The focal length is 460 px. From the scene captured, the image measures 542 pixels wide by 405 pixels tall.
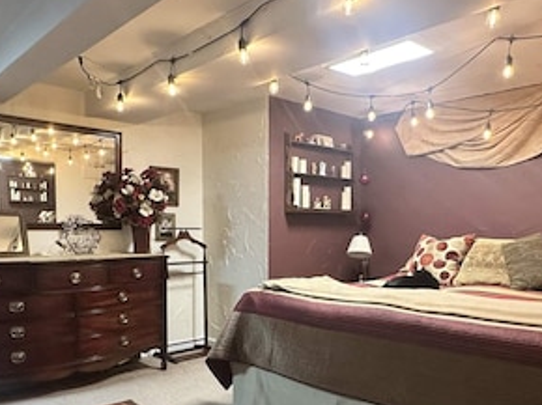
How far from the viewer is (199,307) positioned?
4.37 metres

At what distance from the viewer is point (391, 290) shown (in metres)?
2.51

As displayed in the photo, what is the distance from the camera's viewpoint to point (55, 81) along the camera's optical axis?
3591 mm

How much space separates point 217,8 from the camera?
245 centimetres

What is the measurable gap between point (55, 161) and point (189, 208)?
123cm

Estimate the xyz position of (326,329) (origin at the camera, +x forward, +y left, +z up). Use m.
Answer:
(2.13, -0.26, -0.62)

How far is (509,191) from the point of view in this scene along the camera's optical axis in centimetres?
374

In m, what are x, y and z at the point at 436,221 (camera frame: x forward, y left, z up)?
(4.17, -1.48, -0.21)

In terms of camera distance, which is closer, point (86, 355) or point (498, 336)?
point (498, 336)

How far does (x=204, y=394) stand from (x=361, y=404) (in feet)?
4.74

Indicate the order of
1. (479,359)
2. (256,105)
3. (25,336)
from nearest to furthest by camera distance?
(479,359) → (25,336) → (256,105)

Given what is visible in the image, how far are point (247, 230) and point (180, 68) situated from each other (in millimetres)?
1548

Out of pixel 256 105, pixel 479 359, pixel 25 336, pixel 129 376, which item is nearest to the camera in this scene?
pixel 479 359

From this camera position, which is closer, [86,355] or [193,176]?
[86,355]

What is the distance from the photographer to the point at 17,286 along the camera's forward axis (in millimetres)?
2914

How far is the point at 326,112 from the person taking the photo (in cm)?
450

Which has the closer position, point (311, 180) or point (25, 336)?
point (25, 336)

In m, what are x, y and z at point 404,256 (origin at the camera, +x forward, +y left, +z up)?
(4.41, -1.28, -0.56)

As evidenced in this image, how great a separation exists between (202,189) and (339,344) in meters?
2.75

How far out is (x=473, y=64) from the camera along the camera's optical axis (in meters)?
3.22

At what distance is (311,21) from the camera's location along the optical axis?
2.31m

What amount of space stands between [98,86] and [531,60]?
2.91 metres

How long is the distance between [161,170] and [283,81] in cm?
138
